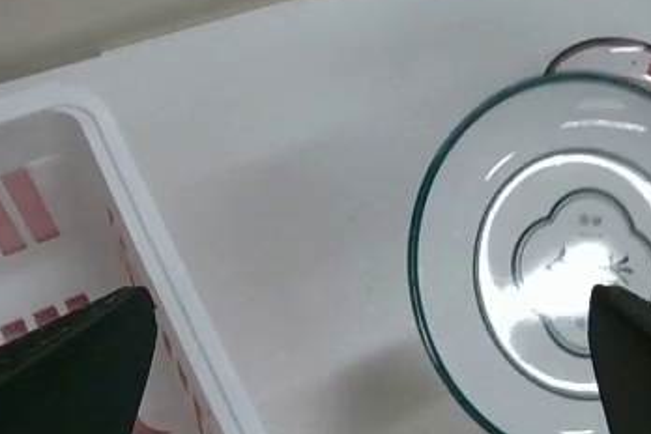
Query: how much left or right till im lined up with the plate at x=562, y=191
Result: Right: 84 millimetres
Query: By how much should the gripper move forward to bring its tips level with the plate at x=562, y=191?
Result: Around 143 millimetres
